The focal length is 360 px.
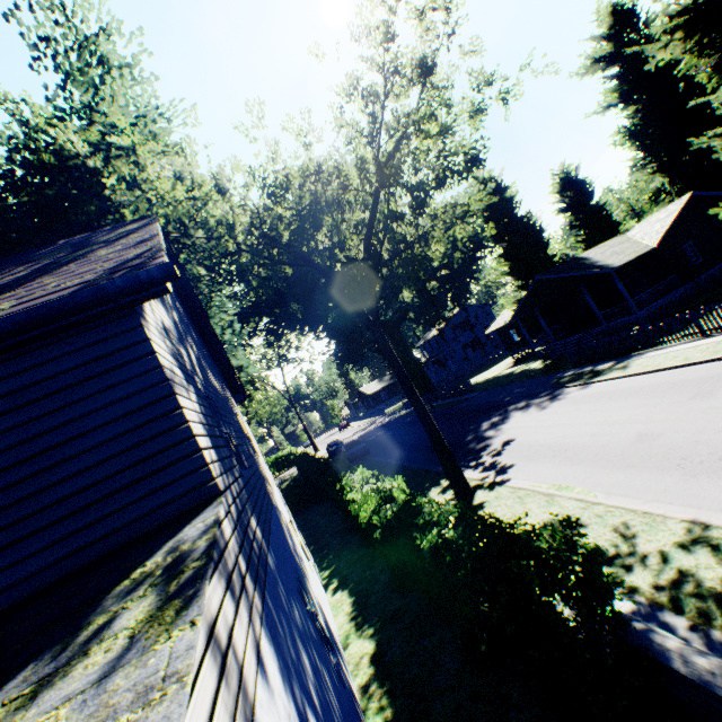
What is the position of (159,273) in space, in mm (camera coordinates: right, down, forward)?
(-2051, -891, 3678)

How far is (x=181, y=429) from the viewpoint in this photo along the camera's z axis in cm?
380

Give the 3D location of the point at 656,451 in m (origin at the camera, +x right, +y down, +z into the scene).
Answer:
(7.53, 2.32, 9.21)

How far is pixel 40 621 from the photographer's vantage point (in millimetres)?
2713

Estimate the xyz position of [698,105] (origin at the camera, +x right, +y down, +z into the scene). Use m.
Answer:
(28.20, -21.32, 30.12)

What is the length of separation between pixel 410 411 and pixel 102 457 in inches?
1777

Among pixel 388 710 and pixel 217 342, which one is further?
pixel 217 342

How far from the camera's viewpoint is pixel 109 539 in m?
3.47

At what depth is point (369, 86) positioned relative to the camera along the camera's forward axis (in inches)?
426

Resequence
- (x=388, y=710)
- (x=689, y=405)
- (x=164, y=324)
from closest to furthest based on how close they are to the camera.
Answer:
(x=164, y=324)
(x=388, y=710)
(x=689, y=405)

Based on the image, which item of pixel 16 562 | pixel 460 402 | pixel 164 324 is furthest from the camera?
pixel 460 402

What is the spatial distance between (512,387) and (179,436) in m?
26.9

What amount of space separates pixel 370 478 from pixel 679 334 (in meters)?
16.1

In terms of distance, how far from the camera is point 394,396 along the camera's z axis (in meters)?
77.4

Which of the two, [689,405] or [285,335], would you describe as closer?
[689,405]

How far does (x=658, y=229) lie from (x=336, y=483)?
96.1 feet

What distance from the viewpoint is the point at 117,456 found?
11.9 feet

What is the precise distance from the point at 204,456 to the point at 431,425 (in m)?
9.33

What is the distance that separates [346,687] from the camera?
5711mm

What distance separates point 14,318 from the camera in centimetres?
329

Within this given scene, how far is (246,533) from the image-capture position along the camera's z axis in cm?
394

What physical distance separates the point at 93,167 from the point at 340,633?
13108mm

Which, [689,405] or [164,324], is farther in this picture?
[689,405]
